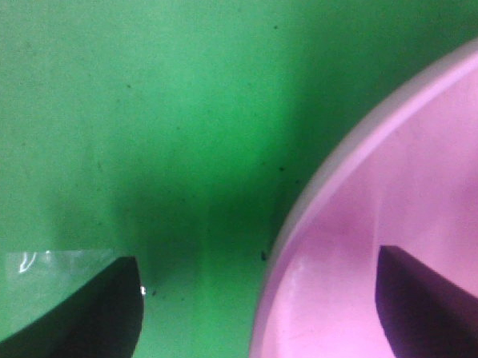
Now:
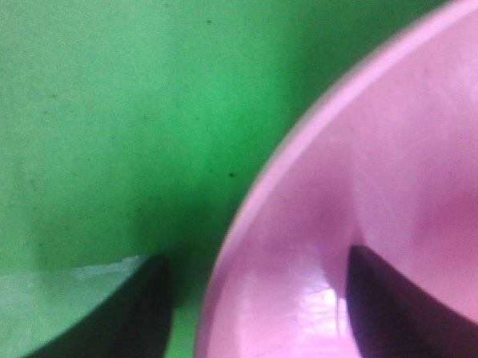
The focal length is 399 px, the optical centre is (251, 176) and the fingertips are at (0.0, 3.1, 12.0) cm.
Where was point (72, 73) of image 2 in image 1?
[147, 66]
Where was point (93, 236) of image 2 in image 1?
[150, 217]
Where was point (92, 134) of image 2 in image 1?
[159, 123]
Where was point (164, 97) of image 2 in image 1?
[228, 93]
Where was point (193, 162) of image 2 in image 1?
[247, 155]
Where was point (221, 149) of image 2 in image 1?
[274, 144]
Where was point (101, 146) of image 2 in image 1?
[166, 135]
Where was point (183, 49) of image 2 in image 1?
[251, 50]
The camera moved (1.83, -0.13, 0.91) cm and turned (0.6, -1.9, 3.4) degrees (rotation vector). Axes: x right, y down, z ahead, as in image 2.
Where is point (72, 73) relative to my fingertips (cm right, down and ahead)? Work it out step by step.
Match in image 1: (147, 66)
Lens distortion: small
With the camera's turn undone = (147, 66) rotated by (-0.6, 1.9, -3.4) degrees = (155, 77)
Disparity in x = 155 - 72 = 83 px
Pixels from centre = 155 - 251 = -96 px
Depth = (focal length · move right - pixels from centre · move ahead) / disparity = (399 · 1.83 - (-96) · 0.91) / 83 = (730.17 - (-87.36)) / 83 = 817.53 / 83 = 9.8 cm
Right of the camera = (x - centre x) · depth / focal length = (72 - 251) · 9.8 / 399 = -4.4 cm
Down from the camera = (y - centre y) · depth / focal length = (73 - 176) · 9.8 / 399 = -2.5 cm
From the fingertips = (right, down, depth) - fingertips = (-4.4, -2.5, 9.8) - (0.0, 3.1, 12.0) = (-4.4, -5.6, -2.2) cm
Between the fingers? no
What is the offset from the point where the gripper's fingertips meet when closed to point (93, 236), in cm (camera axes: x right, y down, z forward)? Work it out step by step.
Match in image 1: (150, 217)
Lens distortion: small
With the camera's turn undone = (150, 217) rotated by (-0.6, 1.9, -3.4) degrees = (167, 226)
Disparity in x = 167 - 93 = 74 px
Pixels from centre = 167 - 251 = -84 px
Depth = (focal length · move right - pixels from centre · move ahead) / disparity = (399 · 1.83 - (-84) · 0.91) / 74 = (730.17 - (-76.44)) / 74 = 806.61 / 74 = 10.9 cm
Right of the camera = (x - centre x) · depth / focal length = (93 - 251) · 10.9 / 399 = -4.3 cm
Down from the camera = (y - centre y) · depth / focal length = (236 - 176) · 10.9 / 399 = 1.6 cm
From the fingertips = (right, down, depth) - fingertips = (-4.3, 1.6, 10.9) - (0.0, 3.1, 12.0) = (-4.3, -1.5, -1.1) cm
Between the fingers? maybe
